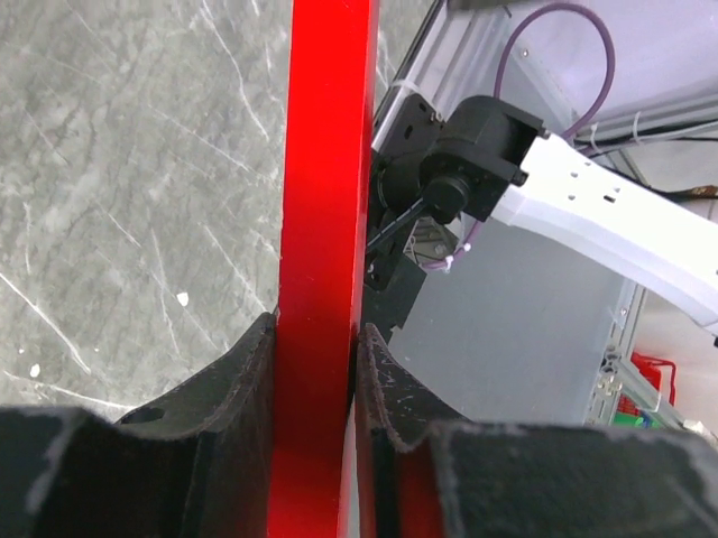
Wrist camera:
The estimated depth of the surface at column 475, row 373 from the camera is 22 in.
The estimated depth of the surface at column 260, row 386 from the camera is 4 in.
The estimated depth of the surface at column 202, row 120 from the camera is 15 in.
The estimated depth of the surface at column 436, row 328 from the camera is 20 in.
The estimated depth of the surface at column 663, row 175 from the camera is 27 in.
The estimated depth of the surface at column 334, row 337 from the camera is 5 in.
